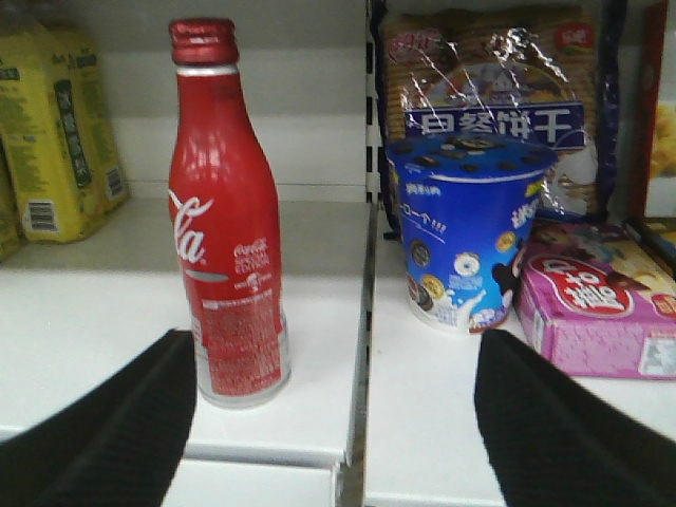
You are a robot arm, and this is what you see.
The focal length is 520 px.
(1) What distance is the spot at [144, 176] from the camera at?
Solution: The spot at [144, 176] sits about 57.6cm away.
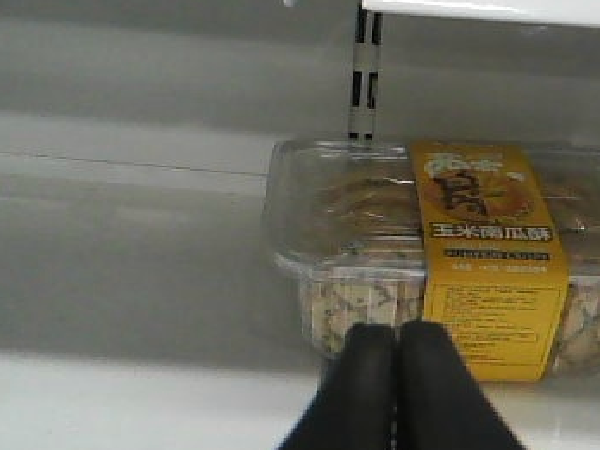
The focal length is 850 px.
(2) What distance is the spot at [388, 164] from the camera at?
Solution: The spot at [388, 164] sits about 53.4cm away.
